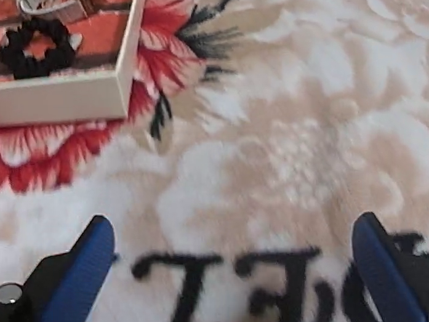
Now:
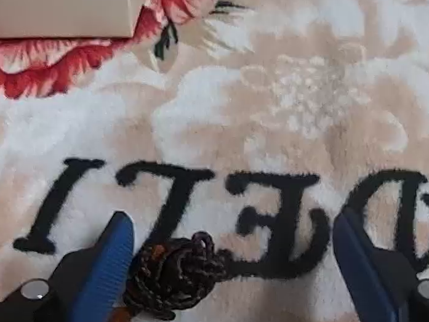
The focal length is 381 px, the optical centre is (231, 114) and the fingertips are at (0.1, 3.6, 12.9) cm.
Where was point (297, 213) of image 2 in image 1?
[303, 288]
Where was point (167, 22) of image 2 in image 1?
[159, 95]
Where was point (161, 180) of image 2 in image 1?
[174, 269]
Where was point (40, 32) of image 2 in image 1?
[36, 119]
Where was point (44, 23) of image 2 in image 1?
[39, 112]
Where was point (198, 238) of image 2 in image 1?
out of view
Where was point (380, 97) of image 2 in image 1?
[374, 157]
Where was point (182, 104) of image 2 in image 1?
[184, 188]
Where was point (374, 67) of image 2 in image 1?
[366, 124]
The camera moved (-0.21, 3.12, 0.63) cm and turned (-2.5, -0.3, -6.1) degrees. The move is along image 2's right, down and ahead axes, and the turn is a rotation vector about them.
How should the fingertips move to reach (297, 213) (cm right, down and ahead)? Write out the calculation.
In image 1: (303, 288)
Lens distortion: too large to triangulate
Depth ≈ 14.3 cm
Right of the camera = (x - centre x) * depth / focal length = (297 - 231) * 14.3 / 381 = 2.5 cm
Down from the camera = (y - centre y) * depth / focal length = (213 - 114) * 14.3 / 381 = 3.7 cm
Offset = (right, down, depth) - fingertips = (2.5, 3.7, 14.3) - (0.1, 3.6, 12.9) = (2.4, 0.1, 1.4) cm
Between the fingers? maybe
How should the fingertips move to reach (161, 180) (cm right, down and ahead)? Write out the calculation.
In image 1: (174, 269)
Lens distortion: too large to triangulate
Depth ≈ 15.1 cm
Right of the camera ≈ -2.9 cm
Down from the camera ≈ 2.7 cm
Offset = (right, down, depth) - fingertips = (-2.9, 2.7, 15.1) - (0.1, 3.6, 12.9) = (-3.0, -0.9, 2.2) cm
Between the fingers? no
